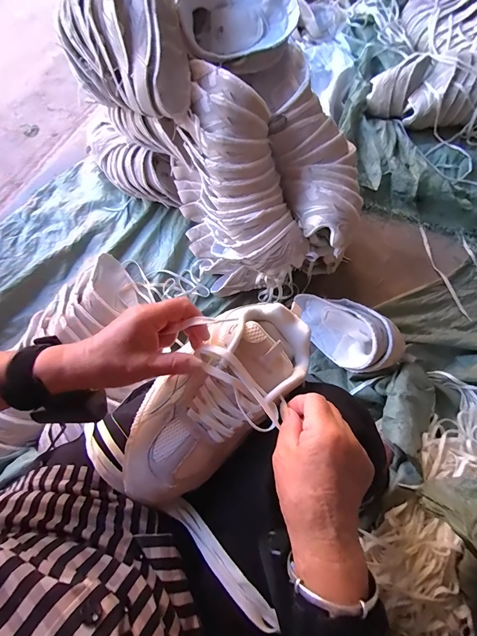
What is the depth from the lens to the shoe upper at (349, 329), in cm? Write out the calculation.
Edges: (293, 303), (402, 358)
Real size across the line of sight ≈ 29.2 cm
Size in pixels = √((402 - 293)² + (358 - 303)²) = 122 px
Focal length ≈ 300 px
Distance from the camera = focal length · real size / size in pixels = 300 · 29.2 / 122 = 71.8 cm
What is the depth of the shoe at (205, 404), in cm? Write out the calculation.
Edges: (298, 317), (126, 493)
Real size across the line of sight ≈ 27.1 cm
Size in pixels = √((298 - 126)² + (493 - 317)²) = 246 px
Distance from the camera = focal length · real size / size in pixels = 300 · 27.1 / 246 = 33.0 cm
